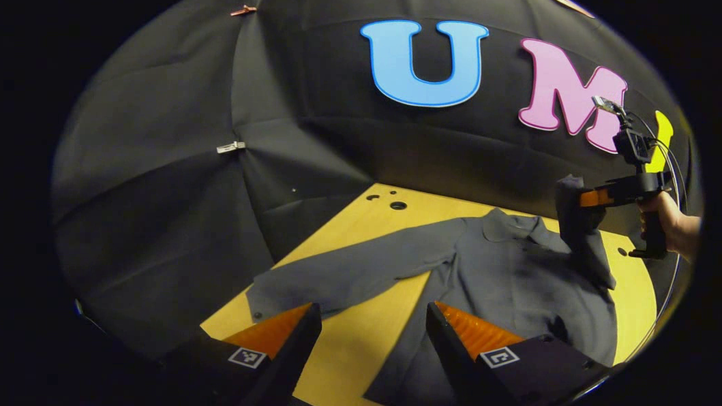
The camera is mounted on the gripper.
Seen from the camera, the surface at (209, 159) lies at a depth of 57.2 centimetres.
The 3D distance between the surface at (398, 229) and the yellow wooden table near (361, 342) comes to 34.5 centimetres.
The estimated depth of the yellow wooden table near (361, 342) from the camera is 26.7 centimetres.
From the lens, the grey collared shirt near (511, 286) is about 32.8 centimetres away.
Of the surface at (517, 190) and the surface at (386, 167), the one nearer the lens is the surface at (517, 190).
